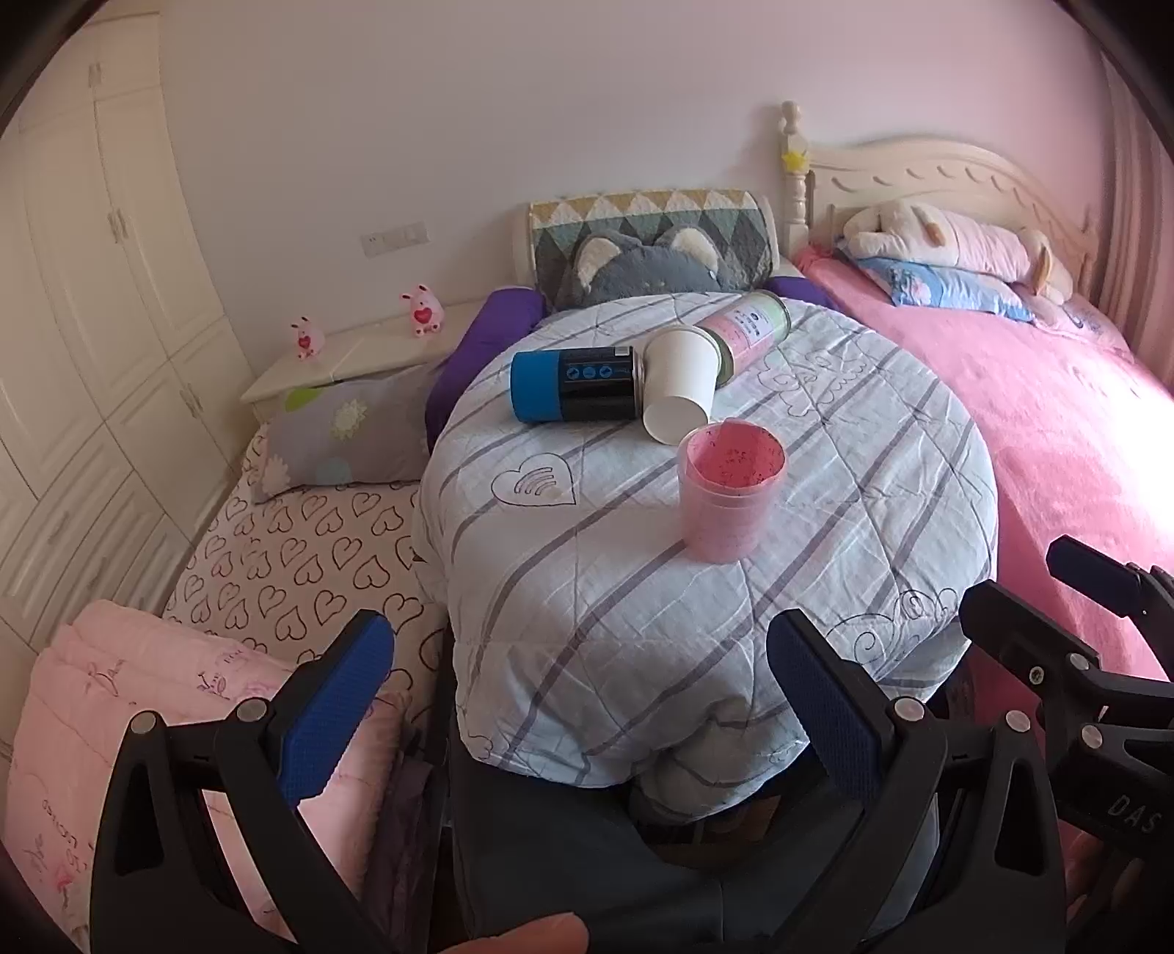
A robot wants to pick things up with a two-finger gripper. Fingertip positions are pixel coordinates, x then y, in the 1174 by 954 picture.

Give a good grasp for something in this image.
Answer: [[663, 480], [796, 497]]

